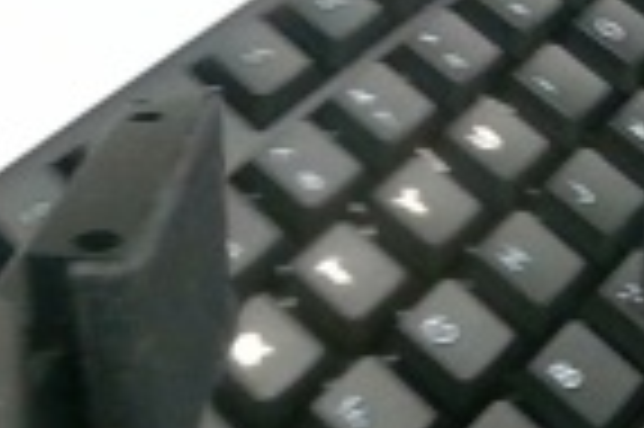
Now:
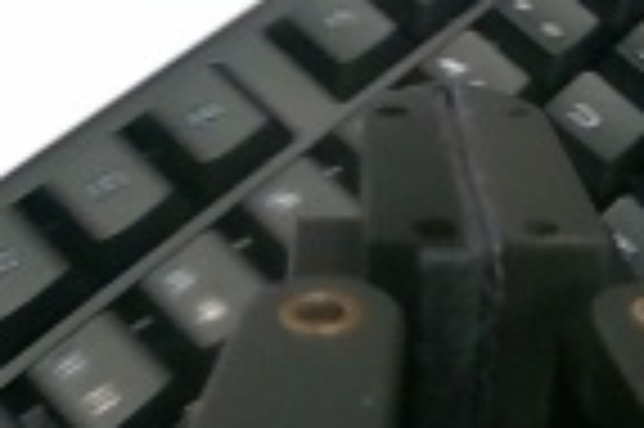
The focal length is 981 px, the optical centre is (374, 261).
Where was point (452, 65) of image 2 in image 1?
[360, 95]
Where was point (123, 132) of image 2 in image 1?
[58, 164]
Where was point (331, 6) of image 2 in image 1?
[249, 44]
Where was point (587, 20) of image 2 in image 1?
[489, 50]
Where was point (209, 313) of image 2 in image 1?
hidden
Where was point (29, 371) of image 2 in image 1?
out of view
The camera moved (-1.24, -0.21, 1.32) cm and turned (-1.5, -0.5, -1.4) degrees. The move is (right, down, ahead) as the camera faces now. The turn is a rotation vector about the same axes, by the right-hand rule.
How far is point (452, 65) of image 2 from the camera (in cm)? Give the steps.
In image 1: (360, 95)
Lens distortion: small
Corrected for the turn = (360, 95) rotated by (1.5, 0.5, 1.4) degrees = (373, 68)
Parallax in x = 373 - 452 = -79 px
Pixels from centre = 373 - 374 = -1 px
Depth = (focal length * move right - pixels from centre * move ahead) / parallax = (981 * (-1.24) - (-1) * 1.32) / (-79) = (-1216.44 - (-1.32)) / (-79) = -1215.12 / (-79) = 15.4 cm
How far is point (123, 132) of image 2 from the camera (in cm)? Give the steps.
In image 1: (58, 164)
Lens distortion: small
Corrected for the turn = (58, 164) rotated by (1.5, 0.5, 1.4) degrees = (69, 131)
Parallax in x = 69 - 123 = -54 px
Pixels from centre = 69 - 374 = -305 px
Depth = (focal length * move right - pixels from centre * move ahead) / parallax = (981 * (-1.24) - (-305) * 1.32) / (-54) = (-1216.44 - (-402.6)) / (-54) = -813.84 / (-54) = 15.1 cm
